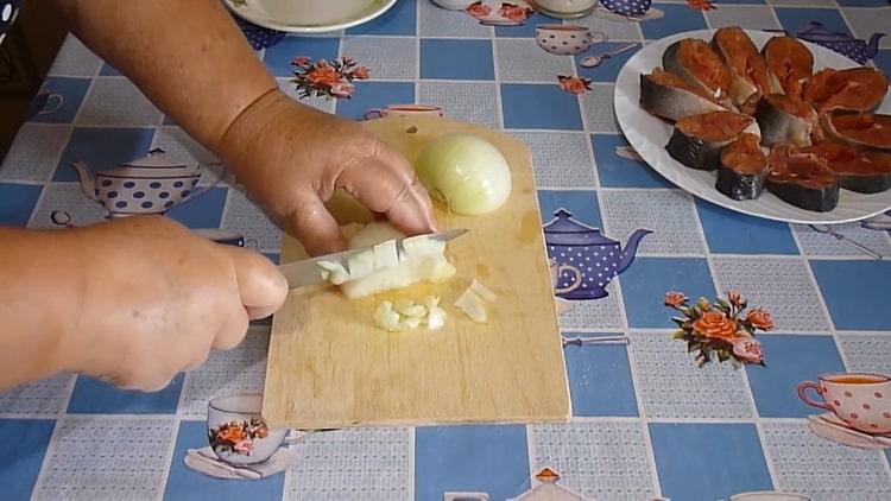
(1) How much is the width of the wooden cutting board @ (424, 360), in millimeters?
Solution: approximately 177 millimeters
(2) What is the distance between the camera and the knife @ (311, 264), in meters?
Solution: approximately 0.905 meters
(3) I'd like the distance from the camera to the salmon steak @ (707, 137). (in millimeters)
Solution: approximately 1024 millimeters
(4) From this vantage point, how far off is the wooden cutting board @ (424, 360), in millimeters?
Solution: approximately 897 millimeters
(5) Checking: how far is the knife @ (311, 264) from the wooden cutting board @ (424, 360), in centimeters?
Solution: approximately 9.8 centimeters
